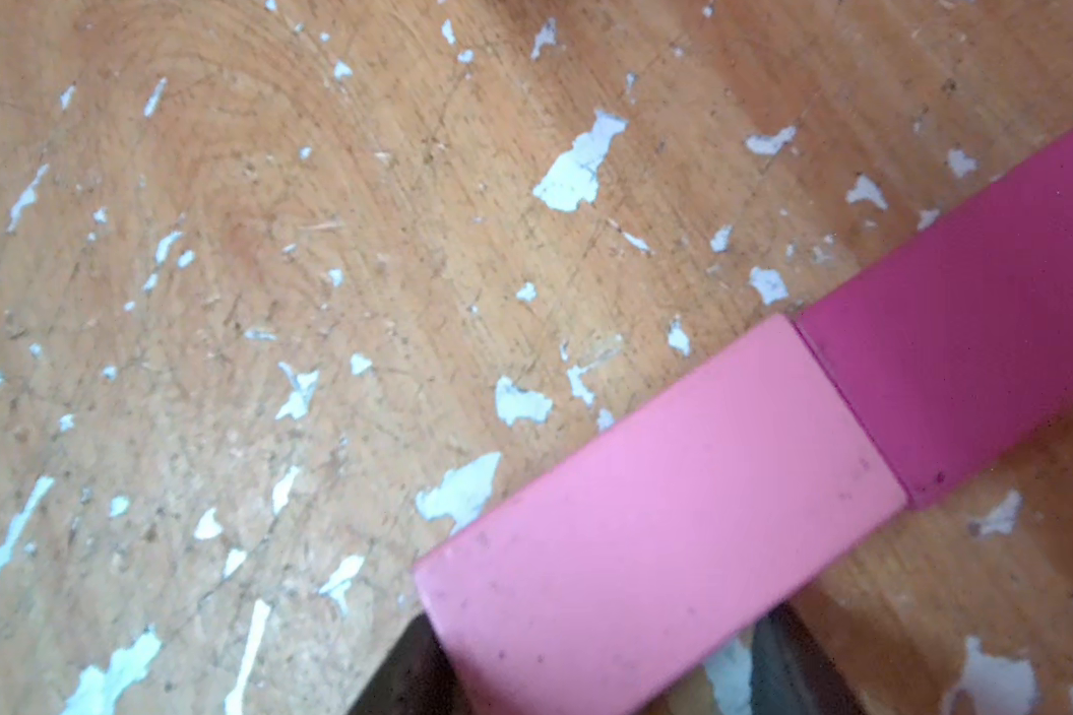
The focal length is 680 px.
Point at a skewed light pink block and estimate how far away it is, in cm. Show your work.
Position in the image: (709, 504)
Opposite edges: (462, 684), (849, 411)
Span in the image = sqrt((849 - 462)^2 + (684 - 411)^2) = 474 px
Real span ≈ 6.0 cm
Depth = focal length * real span / span in the image = 680 * 6.0 / 474 = 8.6 cm
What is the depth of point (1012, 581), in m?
0.101
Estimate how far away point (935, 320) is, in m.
0.095
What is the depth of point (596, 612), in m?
0.088
